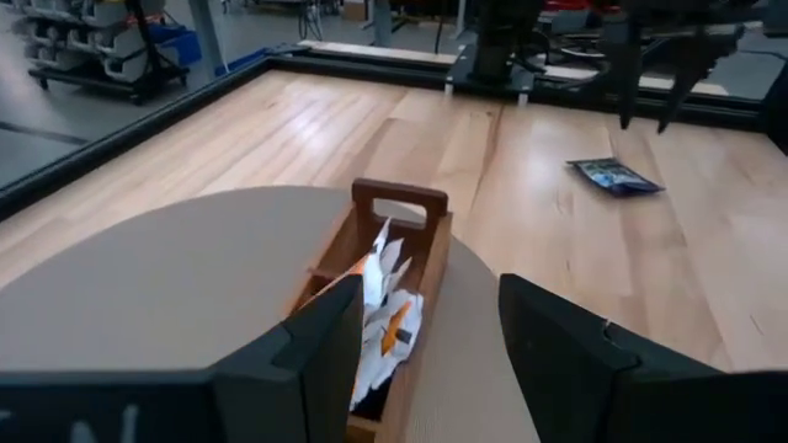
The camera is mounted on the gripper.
What lateral and vertical jog brings the TCP onto the line toward the wooden tray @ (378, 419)? Reply in plain English.
I'd say 18 millimetres to the left and 84 millimetres down.
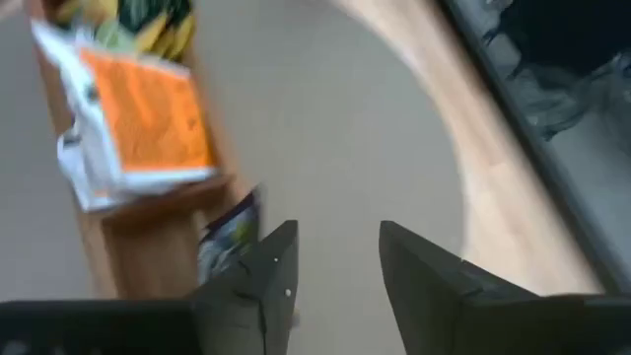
What lateral and vertical jog brings the TCP onto the line toward the wooden tray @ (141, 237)? Reply in plain English.
I'd say 111 millimetres to the left and 41 millimetres down.
